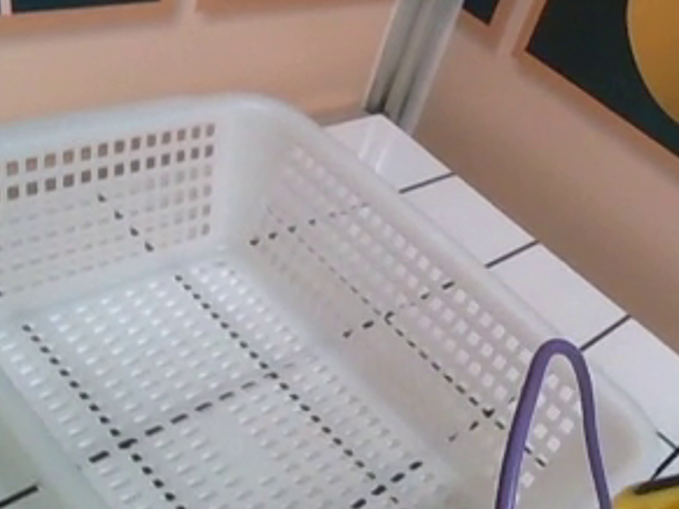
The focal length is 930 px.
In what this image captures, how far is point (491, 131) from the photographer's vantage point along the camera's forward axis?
33.06 inches

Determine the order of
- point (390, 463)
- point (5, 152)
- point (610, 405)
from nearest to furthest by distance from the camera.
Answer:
point (610, 405), point (5, 152), point (390, 463)

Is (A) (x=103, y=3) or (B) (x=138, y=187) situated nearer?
(B) (x=138, y=187)

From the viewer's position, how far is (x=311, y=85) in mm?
824

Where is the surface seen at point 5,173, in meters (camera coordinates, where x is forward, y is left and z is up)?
(0.511, 0.171, 0.042)

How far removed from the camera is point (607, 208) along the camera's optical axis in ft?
2.533

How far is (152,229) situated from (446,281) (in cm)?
19.0

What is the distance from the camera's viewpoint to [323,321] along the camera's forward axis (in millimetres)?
604

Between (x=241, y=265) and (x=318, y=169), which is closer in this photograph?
(x=318, y=169)

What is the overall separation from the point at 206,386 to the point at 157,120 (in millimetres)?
157

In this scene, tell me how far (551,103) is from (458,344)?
0.328 metres

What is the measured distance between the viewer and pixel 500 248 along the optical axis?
0.739m

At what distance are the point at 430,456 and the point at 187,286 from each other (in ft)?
0.620

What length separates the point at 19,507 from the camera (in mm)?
465

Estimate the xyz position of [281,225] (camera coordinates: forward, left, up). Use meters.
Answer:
(0.624, 0.036, 0.020)

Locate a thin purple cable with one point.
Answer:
(519, 435)

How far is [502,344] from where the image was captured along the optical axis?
1.702 ft

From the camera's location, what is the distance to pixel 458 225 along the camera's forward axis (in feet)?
2.461
